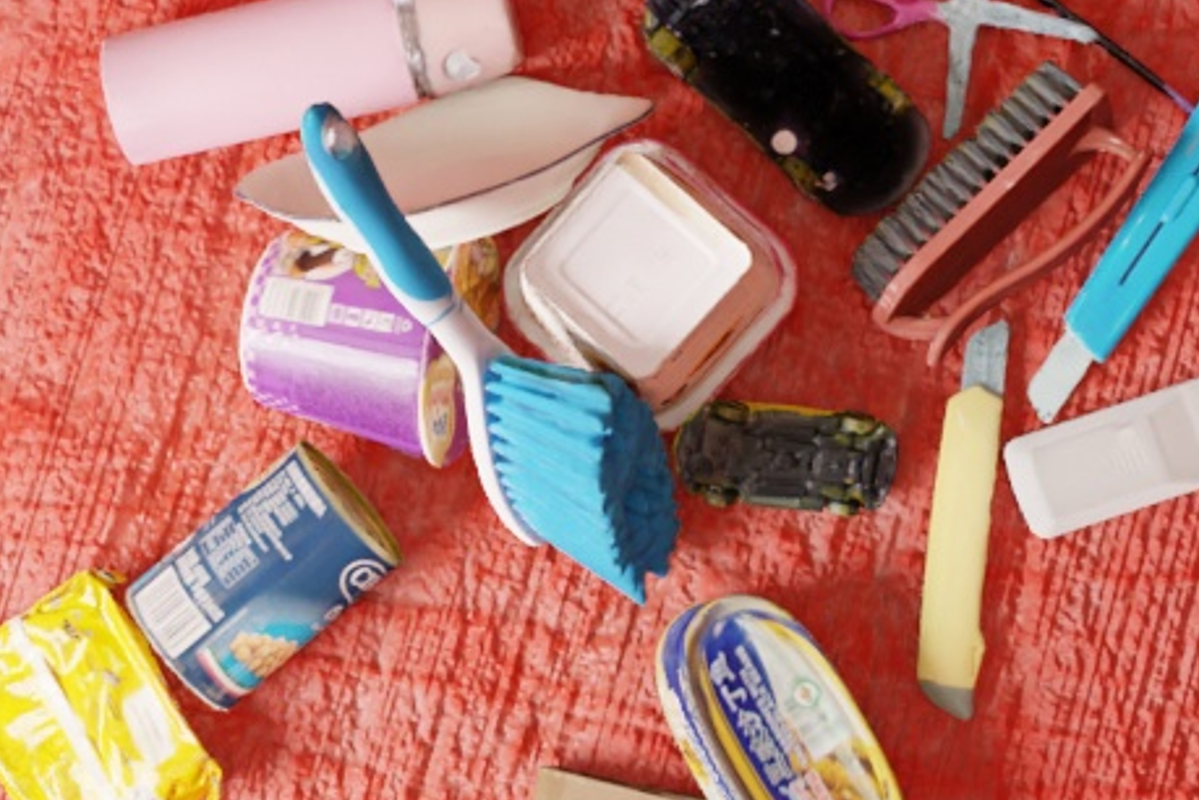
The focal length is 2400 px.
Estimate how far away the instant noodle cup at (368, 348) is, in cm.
111.9
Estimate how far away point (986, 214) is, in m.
1.07
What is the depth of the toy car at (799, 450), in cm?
110.7
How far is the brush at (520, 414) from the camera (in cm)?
101.8
